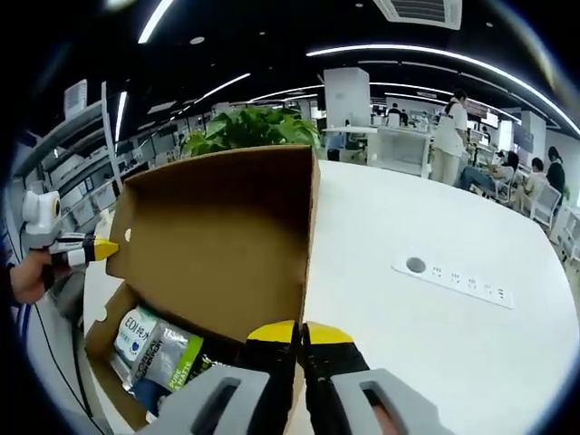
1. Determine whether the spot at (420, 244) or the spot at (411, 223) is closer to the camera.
the spot at (420, 244)
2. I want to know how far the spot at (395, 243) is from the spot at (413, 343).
0.223 m
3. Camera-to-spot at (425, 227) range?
0.403 m
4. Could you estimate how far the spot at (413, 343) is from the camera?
0.191 m
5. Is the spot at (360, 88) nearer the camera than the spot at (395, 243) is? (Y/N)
N
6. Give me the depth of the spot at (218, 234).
0.172 m
